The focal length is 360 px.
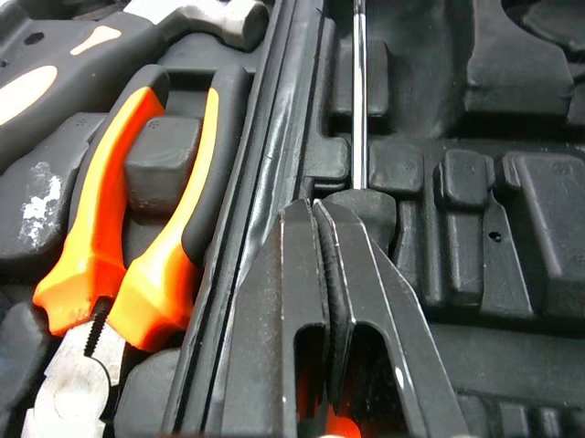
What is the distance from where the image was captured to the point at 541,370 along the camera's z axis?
99 mm

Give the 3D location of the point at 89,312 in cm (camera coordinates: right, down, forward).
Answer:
(-5.6, 2.7, 9.7)

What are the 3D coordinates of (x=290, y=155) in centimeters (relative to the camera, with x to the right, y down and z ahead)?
(-0.1, -1.9, 11.3)

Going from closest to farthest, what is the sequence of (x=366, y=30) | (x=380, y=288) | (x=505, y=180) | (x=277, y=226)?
(x=380, y=288)
(x=277, y=226)
(x=505, y=180)
(x=366, y=30)

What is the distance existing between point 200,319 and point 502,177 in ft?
0.324

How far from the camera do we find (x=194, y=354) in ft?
0.274

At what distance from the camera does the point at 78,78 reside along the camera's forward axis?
0.453ft

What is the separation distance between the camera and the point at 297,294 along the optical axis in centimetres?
6.1

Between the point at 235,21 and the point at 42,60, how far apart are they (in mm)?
81

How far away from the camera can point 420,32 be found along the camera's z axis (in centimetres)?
17.1

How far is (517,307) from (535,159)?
1.81 inches

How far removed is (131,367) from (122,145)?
0.074 meters

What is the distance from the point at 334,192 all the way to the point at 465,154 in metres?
0.044

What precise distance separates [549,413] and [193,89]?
6.54 inches

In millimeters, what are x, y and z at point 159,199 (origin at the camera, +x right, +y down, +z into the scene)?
(-46, -6, 123)

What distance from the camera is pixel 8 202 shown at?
0.116 meters

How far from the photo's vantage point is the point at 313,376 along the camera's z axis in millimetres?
63

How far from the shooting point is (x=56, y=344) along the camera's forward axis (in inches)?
3.85

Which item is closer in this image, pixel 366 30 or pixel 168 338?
pixel 168 338

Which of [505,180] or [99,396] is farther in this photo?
[505,180]

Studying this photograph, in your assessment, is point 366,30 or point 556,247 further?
point 366,30

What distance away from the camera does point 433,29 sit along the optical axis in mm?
171

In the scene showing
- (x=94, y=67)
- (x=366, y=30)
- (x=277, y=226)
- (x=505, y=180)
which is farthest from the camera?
(x=366, y=30)
